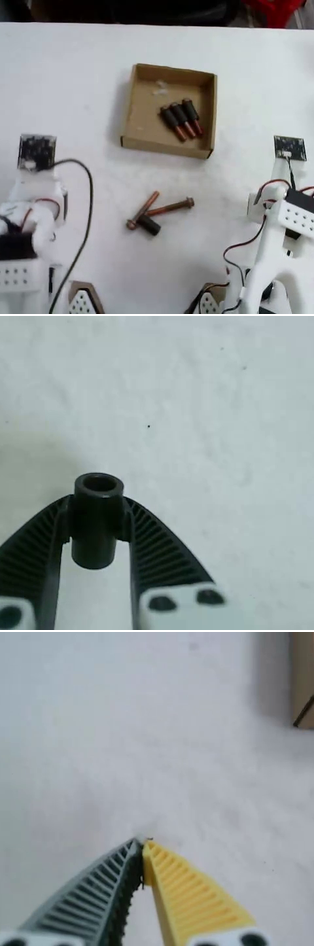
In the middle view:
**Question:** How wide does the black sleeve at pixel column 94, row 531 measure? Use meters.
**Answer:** 0.023m or so.

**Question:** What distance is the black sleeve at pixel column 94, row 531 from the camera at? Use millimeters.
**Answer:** I'd say 120mm.

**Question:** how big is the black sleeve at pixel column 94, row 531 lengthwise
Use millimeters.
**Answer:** That's around 42mm.

